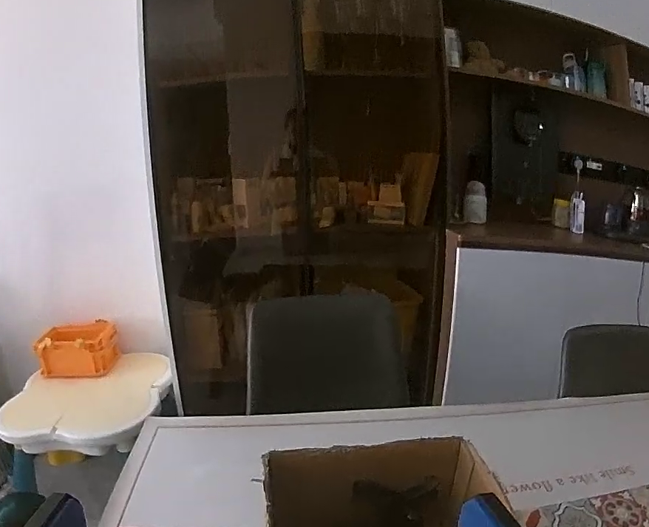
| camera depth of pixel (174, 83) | 1.18 metres |
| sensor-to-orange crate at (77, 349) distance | 1.42 metres |
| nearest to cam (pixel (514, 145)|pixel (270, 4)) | pixel (270, 4) |
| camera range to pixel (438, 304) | 1.38 metres |
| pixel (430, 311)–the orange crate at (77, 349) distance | 1.22 metres |
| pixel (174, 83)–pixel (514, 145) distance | 1.14 metres |
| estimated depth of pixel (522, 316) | 1.26 metres |
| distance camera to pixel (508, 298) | 1.25 metres |
